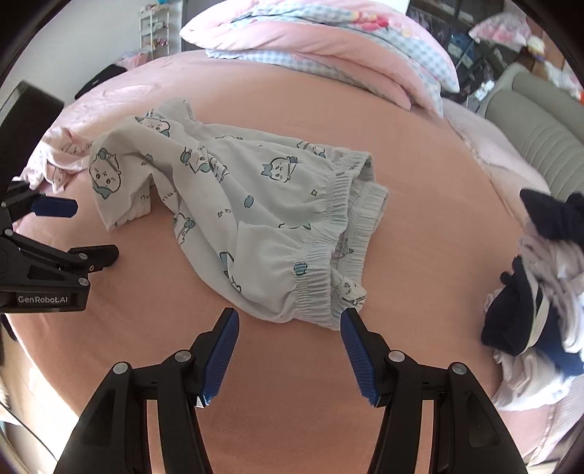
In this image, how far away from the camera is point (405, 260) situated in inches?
9.46

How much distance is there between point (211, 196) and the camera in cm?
17.6

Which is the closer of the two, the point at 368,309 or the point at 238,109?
the point at 368,309

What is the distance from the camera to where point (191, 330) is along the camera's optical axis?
0.163 m

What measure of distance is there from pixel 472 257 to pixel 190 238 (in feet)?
1.250

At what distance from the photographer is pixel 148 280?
18.0cm

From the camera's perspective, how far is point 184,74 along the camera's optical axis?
541 mm

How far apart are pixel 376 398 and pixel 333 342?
0.119 metres

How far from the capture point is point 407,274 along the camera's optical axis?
9.09 inches

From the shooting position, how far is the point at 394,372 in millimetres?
68

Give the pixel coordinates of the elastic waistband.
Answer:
[321, 255]

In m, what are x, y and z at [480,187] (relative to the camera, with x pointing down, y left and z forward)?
(-0.173, -0.498, 0.423)

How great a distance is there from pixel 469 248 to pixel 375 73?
1.667 feet

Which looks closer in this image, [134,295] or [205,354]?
[205,354]

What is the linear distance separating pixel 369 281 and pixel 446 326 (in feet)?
0.363

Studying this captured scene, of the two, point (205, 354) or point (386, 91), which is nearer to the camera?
point (205, 354)

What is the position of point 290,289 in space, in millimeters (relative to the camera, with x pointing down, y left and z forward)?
(26, 1, 158)

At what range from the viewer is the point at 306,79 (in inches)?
21.20
